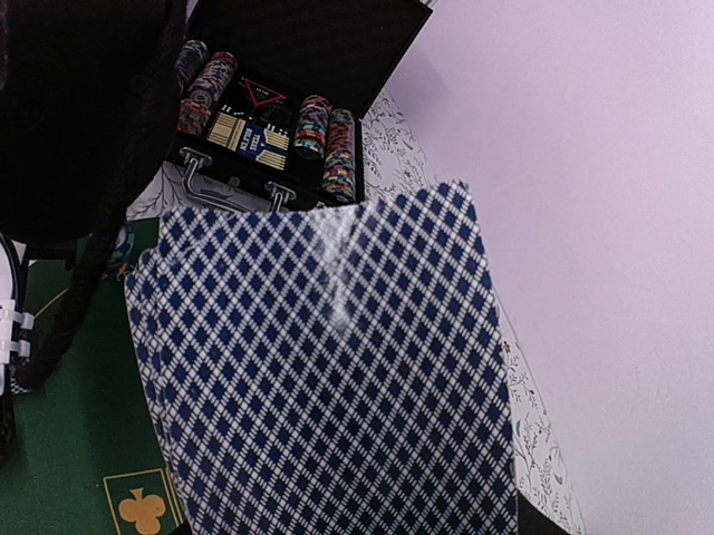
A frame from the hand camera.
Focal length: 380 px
Give me the range from the camera to pixel (399, 273).
roughly 6.7cm
Can you tell me whether pixel (37, 313) or pixel (475, 397) is closer to the camera?
pixel (475, 397)
From where this photo was taken, how far away is pixel (505, 219)?
roughly 56.0cm
I'd like the distance from the camera to pixel (662, 426).
roughly 35.4cm
Pixel (96, 144) and pixel (221, 64): which of them is farther from the lens?
pixel (221, 64)
From pixel (399, 273), how far is pixel (37, 313)?
roughly 27.9cm
